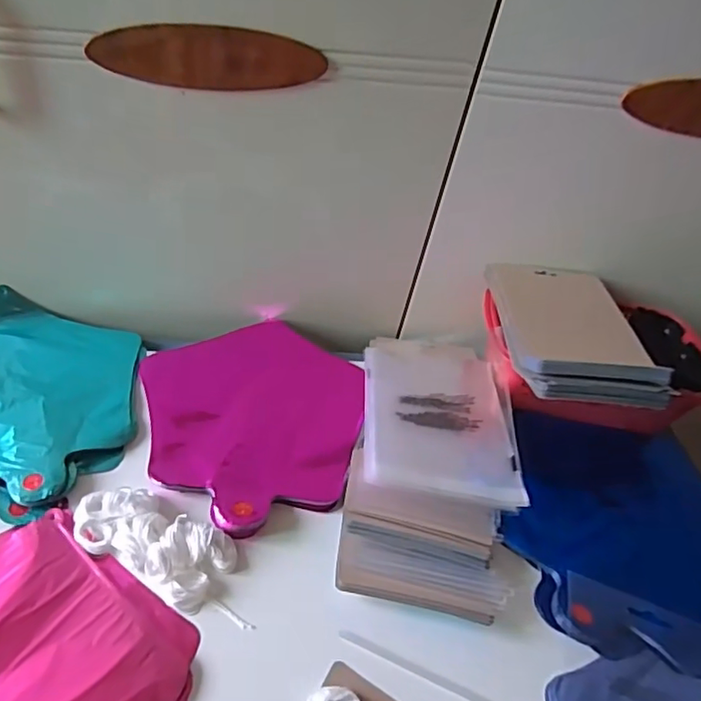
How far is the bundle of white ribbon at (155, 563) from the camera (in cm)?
42.7
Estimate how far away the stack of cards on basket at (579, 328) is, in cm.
54.1
